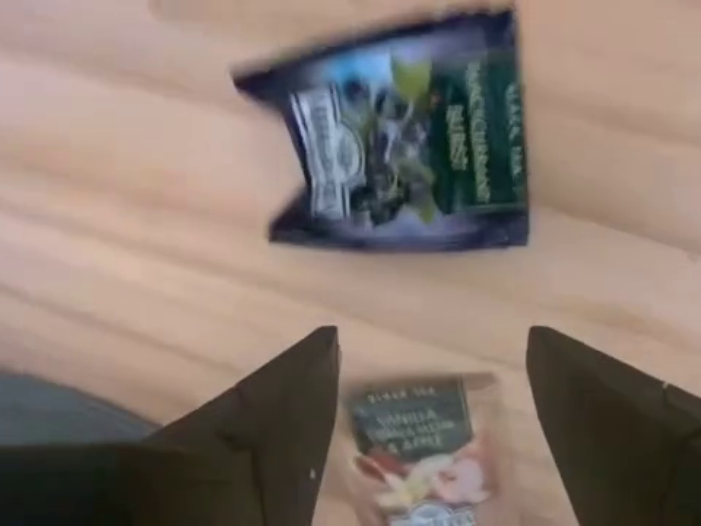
> What is the distance between the camera and the dark blue sachet seen at <405, 135>?
125 mm
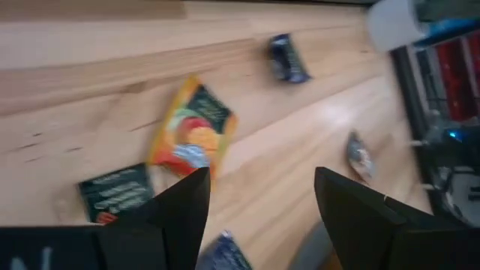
> What is the distance between the camera and the orange sachet seen at <190, 136>?
188 mm
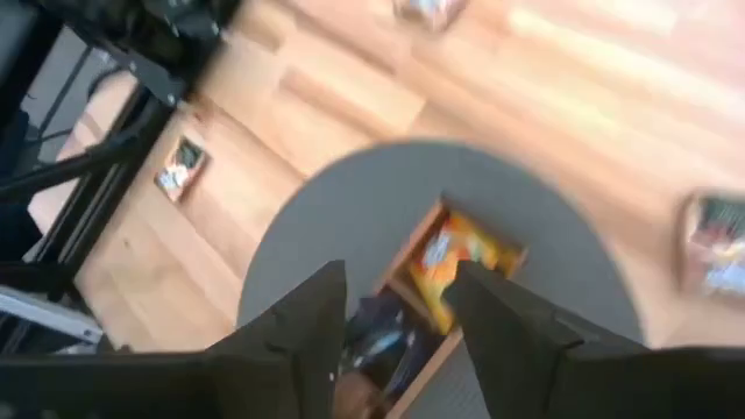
> What is the distance between the camera and the packet seen at <721, 238>?
260 mm
